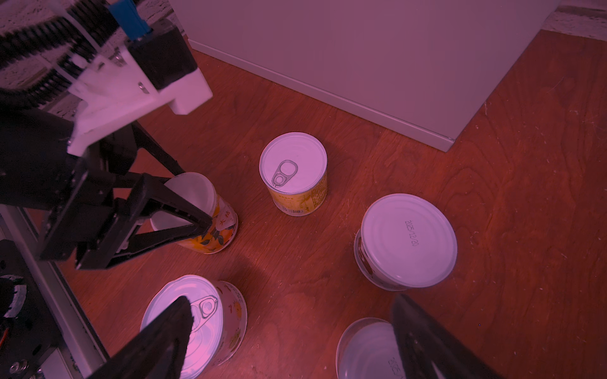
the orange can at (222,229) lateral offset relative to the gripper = Left by 7.3 centimeters.
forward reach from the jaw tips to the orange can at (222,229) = 12.8 centimeters.
